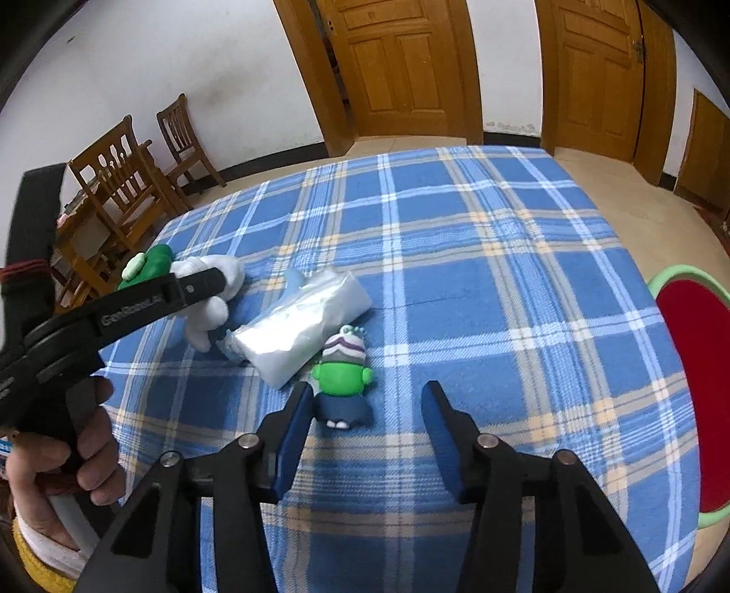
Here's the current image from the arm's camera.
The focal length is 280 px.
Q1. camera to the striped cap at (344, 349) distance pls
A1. 12.9 cm

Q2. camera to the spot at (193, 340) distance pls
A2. 15.7 cm

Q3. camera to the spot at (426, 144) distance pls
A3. 147.3 cm

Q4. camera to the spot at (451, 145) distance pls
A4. 141.7 cm

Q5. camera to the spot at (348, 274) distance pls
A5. 13.8 cm

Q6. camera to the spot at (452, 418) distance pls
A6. 8.7 cm

